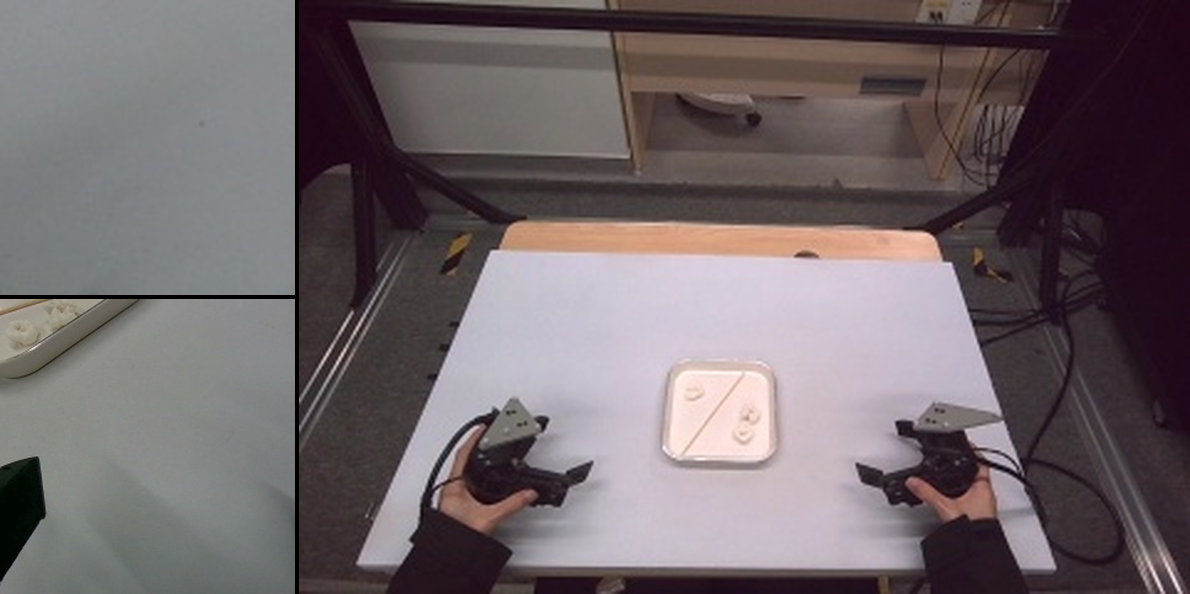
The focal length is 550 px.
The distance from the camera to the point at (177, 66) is 16 centimetres.
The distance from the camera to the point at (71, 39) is 17 centimetres.
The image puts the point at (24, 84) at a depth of 16 centimetres.
